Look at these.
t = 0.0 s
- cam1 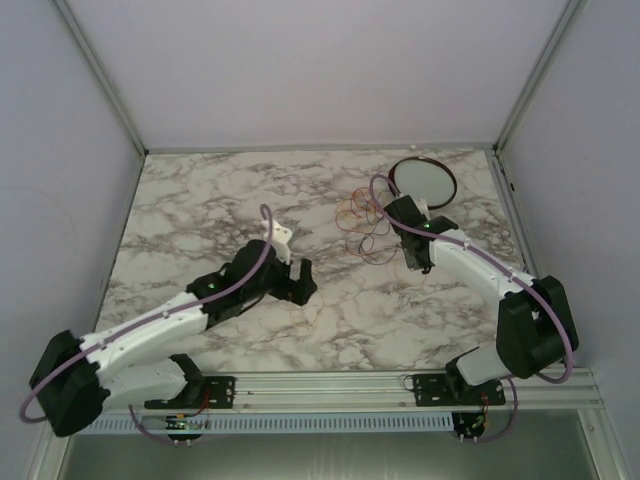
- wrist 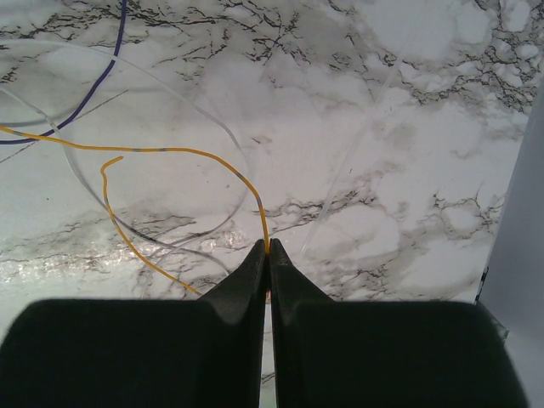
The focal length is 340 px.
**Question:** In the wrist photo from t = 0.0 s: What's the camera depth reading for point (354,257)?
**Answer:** 11.0 inches

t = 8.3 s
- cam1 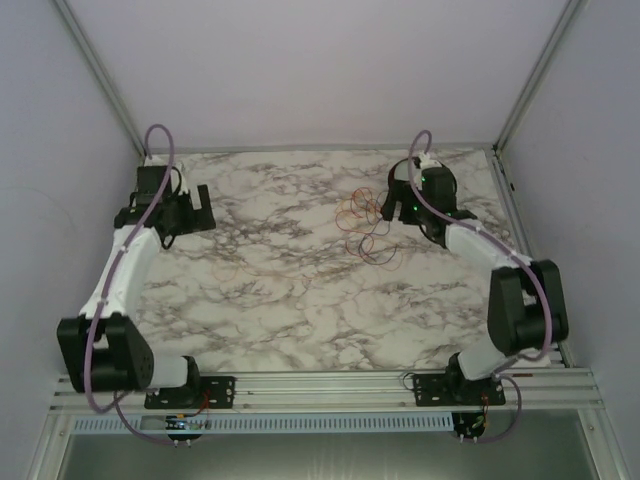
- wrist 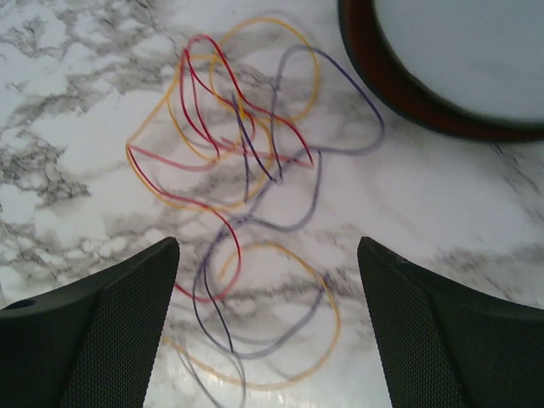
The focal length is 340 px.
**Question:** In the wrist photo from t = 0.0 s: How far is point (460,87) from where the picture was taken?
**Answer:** 10.0 inches

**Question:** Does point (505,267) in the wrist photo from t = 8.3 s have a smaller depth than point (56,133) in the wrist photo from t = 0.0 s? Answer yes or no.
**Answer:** no

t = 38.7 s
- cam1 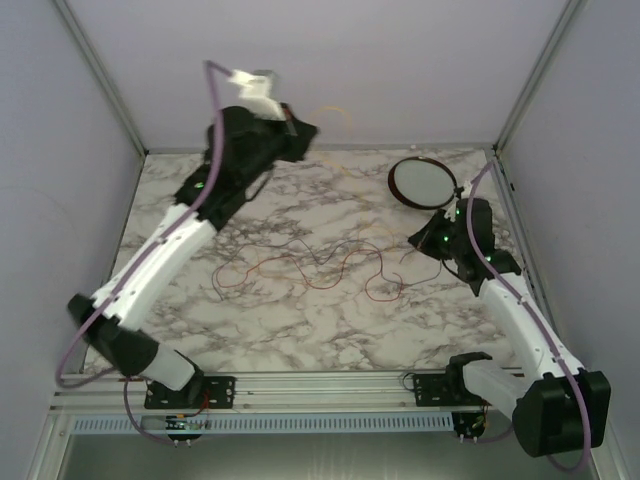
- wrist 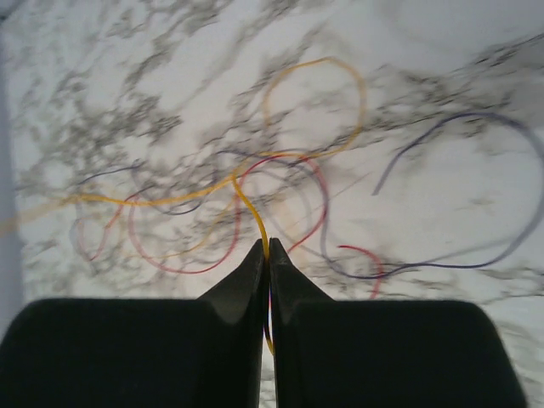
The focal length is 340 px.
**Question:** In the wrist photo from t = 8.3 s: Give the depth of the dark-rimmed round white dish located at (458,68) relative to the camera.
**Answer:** 8.0 inches

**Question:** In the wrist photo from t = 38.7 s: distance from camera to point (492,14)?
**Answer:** 8.9 inches

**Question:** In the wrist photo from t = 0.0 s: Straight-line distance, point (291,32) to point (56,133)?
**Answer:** 5.6 inches

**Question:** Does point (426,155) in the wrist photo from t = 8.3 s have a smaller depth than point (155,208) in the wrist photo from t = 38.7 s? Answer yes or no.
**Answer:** yes

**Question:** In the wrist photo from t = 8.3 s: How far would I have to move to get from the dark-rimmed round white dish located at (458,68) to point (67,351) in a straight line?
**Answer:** 9.3 inches

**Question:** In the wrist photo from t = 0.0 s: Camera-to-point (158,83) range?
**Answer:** 7.1 inches

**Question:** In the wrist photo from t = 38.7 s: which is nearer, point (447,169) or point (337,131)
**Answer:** point (447,169)

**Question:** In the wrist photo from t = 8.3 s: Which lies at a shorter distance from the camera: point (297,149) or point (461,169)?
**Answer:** point (461,169)

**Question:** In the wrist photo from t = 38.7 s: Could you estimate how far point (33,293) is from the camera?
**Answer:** 27.3 inches

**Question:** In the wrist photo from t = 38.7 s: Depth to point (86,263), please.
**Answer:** 22.0 inches

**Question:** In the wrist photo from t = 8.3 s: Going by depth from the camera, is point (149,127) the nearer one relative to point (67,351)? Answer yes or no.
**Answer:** no

